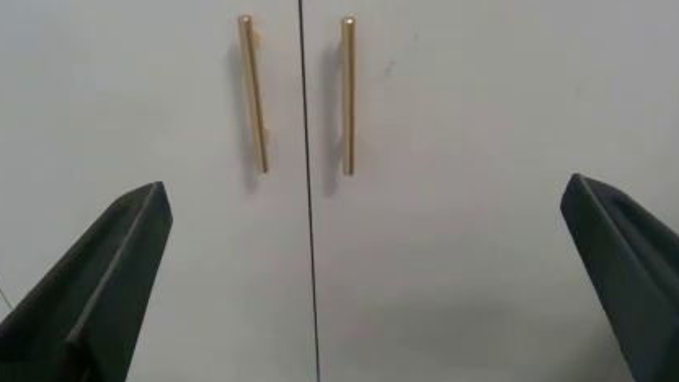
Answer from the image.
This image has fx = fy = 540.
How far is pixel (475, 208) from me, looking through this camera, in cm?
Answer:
52.6 centimetres
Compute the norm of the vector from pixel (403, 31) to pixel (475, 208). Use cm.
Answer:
19.8 centimetres
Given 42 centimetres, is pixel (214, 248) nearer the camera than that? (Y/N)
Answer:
N
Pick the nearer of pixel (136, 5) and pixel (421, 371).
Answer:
Pixel (136, 5)
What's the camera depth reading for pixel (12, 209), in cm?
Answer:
51.7 centimetres
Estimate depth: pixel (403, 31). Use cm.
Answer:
41.1 centimetres
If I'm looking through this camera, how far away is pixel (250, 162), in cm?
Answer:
48.6 centimetres
